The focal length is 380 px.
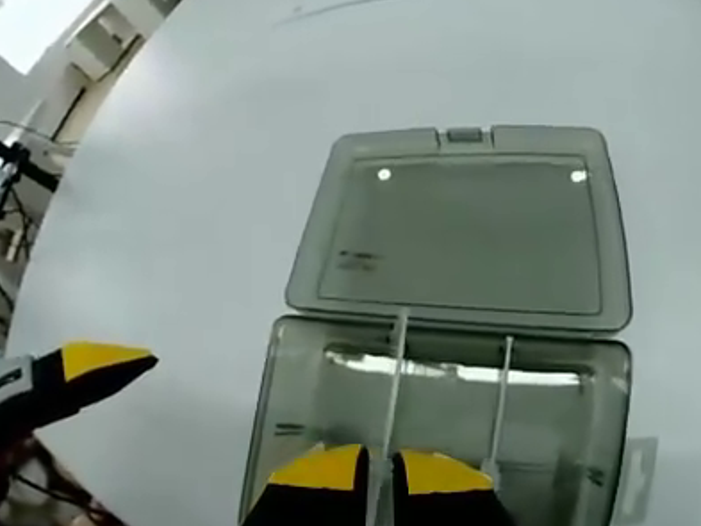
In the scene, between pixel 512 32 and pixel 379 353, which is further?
pixel 512 32

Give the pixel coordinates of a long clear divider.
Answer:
(393,382)

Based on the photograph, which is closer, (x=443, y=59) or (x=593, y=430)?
(x=593, y=430)

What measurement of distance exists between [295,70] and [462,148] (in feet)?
0.74

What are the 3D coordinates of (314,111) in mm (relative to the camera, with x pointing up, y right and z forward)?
(129, -32, 302)

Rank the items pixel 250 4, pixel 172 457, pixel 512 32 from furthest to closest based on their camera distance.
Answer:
pixel 250 4 → pixel 512 32 → pixel 172 457

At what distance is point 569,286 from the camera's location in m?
0.15

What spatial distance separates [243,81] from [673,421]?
1.548 feet

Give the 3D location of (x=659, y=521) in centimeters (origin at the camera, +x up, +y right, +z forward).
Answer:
(-12.8, 15.1, 10.5)

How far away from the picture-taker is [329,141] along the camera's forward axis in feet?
0.92

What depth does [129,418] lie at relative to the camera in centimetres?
25.9

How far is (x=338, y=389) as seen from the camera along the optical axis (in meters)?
0.20

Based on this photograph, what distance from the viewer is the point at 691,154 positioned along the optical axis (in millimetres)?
165

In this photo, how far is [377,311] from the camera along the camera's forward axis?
0.581 ft

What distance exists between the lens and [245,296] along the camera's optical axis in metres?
0.25

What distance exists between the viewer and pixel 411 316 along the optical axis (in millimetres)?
169

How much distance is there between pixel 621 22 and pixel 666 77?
0.271 ft

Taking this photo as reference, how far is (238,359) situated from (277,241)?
0.09 m
